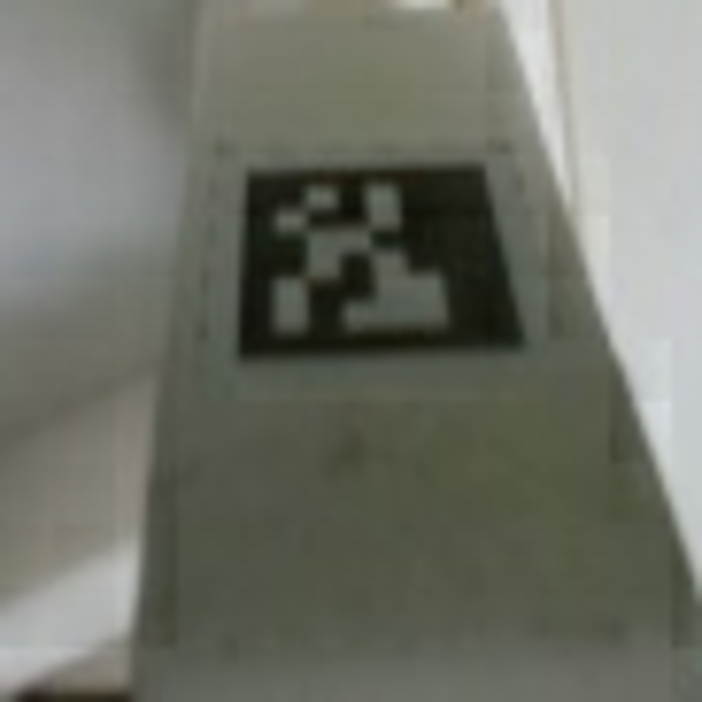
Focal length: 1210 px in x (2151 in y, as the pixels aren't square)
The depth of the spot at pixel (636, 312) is 15.1 centimetres.
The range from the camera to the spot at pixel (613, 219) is 14.8 centimetres.
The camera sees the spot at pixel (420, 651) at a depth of 6.7 centimetres.
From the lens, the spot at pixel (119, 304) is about 17.3 centimetres away.
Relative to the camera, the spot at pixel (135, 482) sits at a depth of 16.1 centimetres.
